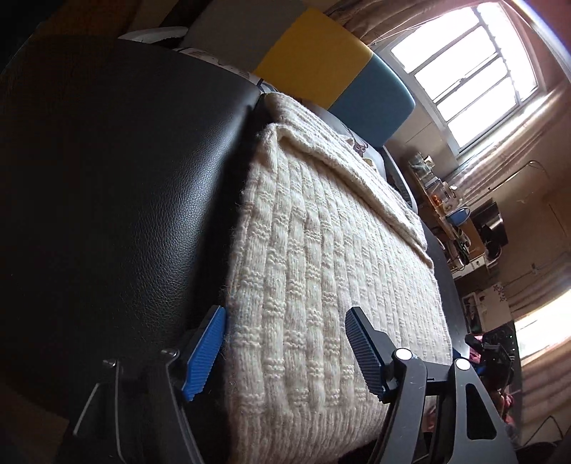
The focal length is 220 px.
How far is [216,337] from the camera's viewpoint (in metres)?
0.103

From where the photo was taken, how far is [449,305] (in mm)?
498

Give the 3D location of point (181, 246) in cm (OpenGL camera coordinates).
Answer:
(-7.0, 0.2, -13.7)

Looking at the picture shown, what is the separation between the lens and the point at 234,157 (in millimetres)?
221

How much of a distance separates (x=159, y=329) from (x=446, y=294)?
2.235 ft

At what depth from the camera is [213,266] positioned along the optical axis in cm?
14.8

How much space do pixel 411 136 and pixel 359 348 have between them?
165.2cm

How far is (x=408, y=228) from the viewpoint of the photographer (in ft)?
1.266

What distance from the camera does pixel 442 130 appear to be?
116.1 cm

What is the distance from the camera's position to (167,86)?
21.3 centimetres

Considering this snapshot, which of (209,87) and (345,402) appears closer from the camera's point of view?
(345,402)

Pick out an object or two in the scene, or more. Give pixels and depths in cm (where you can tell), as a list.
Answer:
- blue cup (459,216): 163.3 cm
- cream knit sweater (321,271): 18.2 cm
- black leather seat (117,186): 12.5 cm
- bright window (468,71)

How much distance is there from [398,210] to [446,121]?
59.89 inches

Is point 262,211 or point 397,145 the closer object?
point 262,211

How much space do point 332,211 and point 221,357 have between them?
0.182 meters

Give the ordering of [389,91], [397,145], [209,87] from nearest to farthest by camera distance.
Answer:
[209,87]
[389,91]
[397,145]

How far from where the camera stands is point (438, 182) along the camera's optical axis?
115.2cm

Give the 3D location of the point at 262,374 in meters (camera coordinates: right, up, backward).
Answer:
(-0.013, -0.069, -0.107)
